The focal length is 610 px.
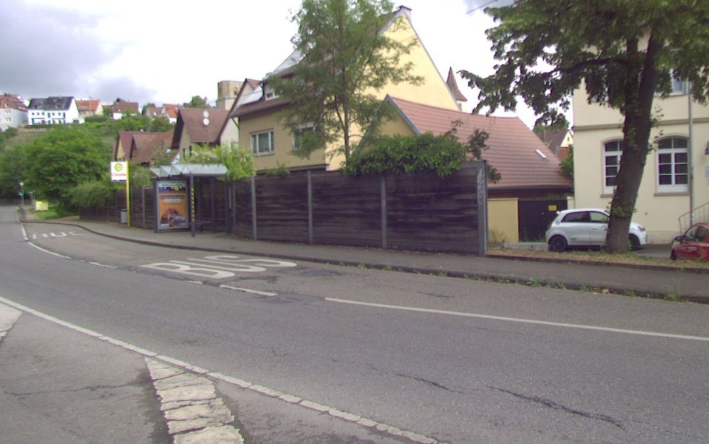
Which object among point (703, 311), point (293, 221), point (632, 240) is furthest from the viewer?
point (293, 221)

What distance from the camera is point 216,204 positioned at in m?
25.5

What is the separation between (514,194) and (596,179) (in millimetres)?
5633

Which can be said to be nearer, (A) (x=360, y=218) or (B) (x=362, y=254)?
(B) (x=362, y=254)

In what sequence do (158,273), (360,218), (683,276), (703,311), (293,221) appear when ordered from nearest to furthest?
(703,311) < (683,276) < (158,273) < (360,218) < (293,221)

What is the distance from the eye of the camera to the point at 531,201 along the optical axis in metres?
30.9

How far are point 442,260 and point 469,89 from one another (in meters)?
4.75

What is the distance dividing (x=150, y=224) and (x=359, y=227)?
1693 centimetres

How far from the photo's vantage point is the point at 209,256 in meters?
17.1

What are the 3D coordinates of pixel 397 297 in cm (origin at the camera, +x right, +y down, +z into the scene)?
(69, 114, 957)

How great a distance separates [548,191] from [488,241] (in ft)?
66.0

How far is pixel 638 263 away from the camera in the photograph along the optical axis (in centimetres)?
1092

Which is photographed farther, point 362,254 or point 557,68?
point 557,68

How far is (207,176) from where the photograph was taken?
901 inches

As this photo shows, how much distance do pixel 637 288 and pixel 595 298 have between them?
78cm

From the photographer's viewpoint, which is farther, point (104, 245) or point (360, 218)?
point (104, 245)

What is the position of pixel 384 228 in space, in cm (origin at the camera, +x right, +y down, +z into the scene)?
(78, 16, 1538)

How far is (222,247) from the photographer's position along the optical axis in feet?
60.2

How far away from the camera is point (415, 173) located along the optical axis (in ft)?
46.9

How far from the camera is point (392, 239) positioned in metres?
15.2

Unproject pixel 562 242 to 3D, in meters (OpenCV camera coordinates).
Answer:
(7.81, 0.74, 22.52)

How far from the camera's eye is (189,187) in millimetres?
27184

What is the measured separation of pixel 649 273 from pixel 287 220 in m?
11.1
